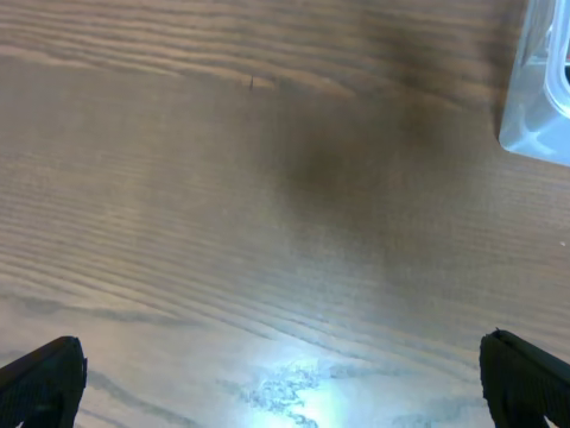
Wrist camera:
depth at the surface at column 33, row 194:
314 millimeters
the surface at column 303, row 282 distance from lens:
270 millimeters
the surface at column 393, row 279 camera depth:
260 millimeters
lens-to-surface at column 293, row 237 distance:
275 millimeters
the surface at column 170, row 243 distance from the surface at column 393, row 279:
164 millimeters
